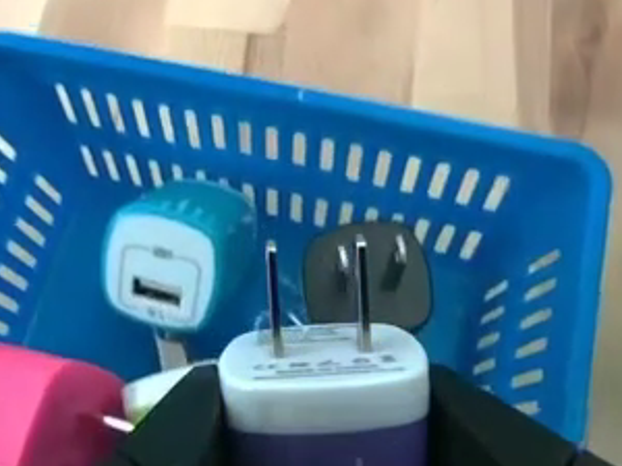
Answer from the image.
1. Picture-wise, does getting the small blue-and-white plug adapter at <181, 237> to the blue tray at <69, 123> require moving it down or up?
up
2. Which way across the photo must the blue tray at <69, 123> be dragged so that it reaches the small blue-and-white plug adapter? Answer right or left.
right
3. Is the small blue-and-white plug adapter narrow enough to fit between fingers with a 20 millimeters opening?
No.
